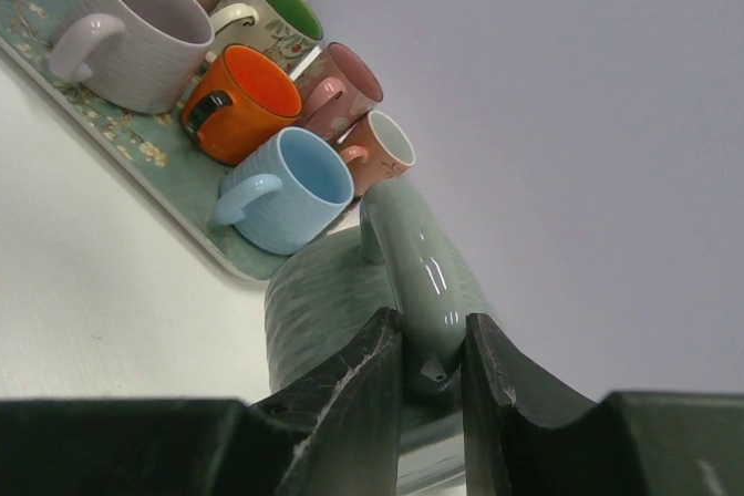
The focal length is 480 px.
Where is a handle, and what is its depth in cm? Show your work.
Position in the image: (404, 243)
Edge pixels: (381, 181), (449, 376)
Apparent size = sqrt((449 - 381)**2 + (376 - 181)**2) = 207 px
Real size ~ 5.7 cm
Distance from the camera = focal length * real size / apparent size = 480 * 5.7 / 207 = 13.2 cm
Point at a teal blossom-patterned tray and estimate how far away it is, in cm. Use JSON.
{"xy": [143, 138], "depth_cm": 41.6}
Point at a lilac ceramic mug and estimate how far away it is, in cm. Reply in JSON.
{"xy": [133, 43], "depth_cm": 37.3}
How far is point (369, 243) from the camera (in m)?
0.15
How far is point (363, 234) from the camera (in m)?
0.15
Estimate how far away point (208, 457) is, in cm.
3.2
